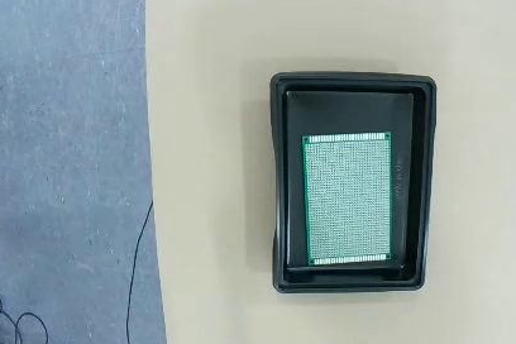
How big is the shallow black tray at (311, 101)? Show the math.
True size ≈ 18.8 cm
Edge pixels: (353, 72), (353, 290)
Apparent size = 290 − 72 = 218 px
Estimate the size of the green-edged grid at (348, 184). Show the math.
True size ≈ 11.9 cm
Edge pixels: (346, 135), (352, 262)
Apparent size = √((352 − 346)² + (262 − 135)²) = 127 px
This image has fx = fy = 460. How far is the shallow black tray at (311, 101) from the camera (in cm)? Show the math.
Distance from the camera = focal length × true size ÷ apparent size = 460 × 18.8 ÷ 218 = 39.7 cm
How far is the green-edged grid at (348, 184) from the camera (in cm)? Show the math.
Distance from the camera = focal length × true size ÷ apparent size = 460 × 11.9 ÷ 127 = 43.1 cm
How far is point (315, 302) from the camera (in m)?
0.436
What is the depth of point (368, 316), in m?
0.440
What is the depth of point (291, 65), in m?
0.376
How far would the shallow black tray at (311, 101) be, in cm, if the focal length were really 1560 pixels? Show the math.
Distance from the camera = focal length × true size ÷ apparent size = 1560 × 18.8 ÷ 218 = 134.5 cm
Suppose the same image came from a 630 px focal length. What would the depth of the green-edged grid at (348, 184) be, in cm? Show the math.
Distance from the camera = focal length × true size ÷ apparent size = 630 × 11.9 ÷ 127 = 59.0 cm
